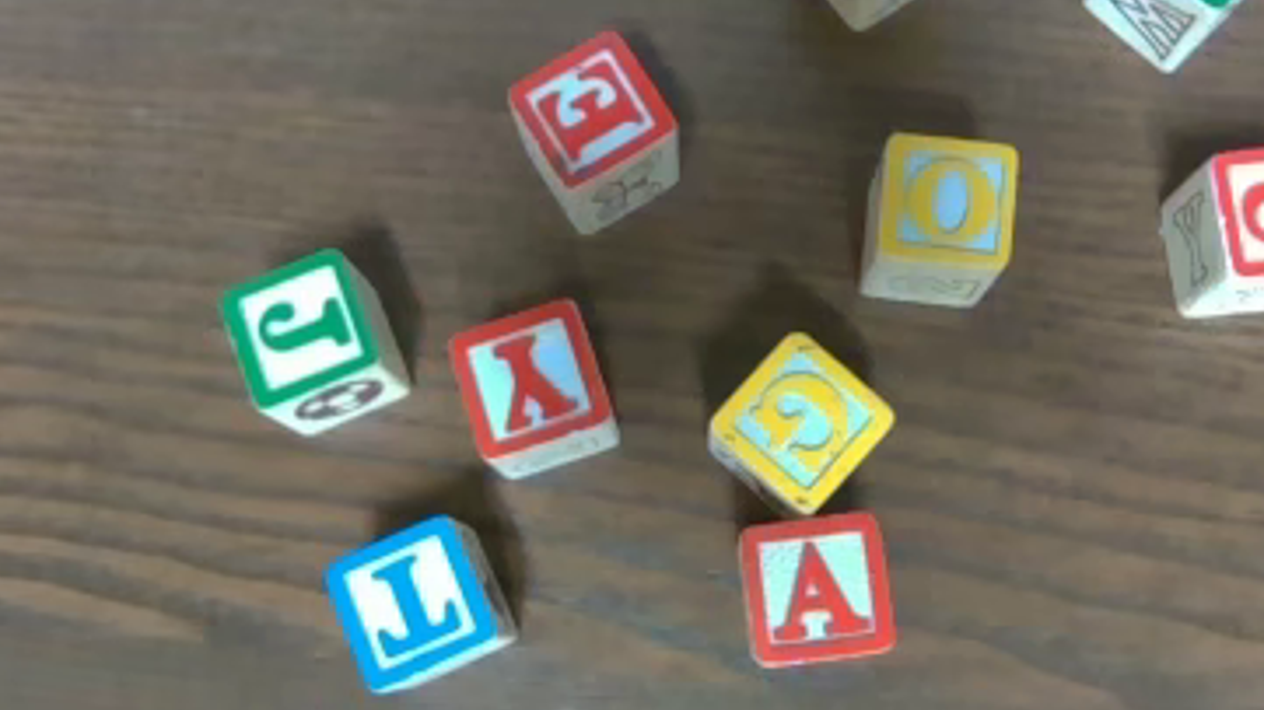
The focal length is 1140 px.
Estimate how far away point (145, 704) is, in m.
0.273
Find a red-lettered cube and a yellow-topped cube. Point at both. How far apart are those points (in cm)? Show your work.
Red-lettered cube: pixel (593, 117), depth ≈ 25.9 cm
Yellow-topped cube: pixel (803, 421), depth ≈ 24.7 cm
Gap across the image ≈ 8.4 cm
Depth gap = 25.9 − 24.7 = 1.2 cm
Straight-line distance = √(gap across the image² + depth gap²) = √(8.4² + 1.2²) = 8.5 cm
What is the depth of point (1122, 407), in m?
0.276
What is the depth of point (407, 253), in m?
0.288
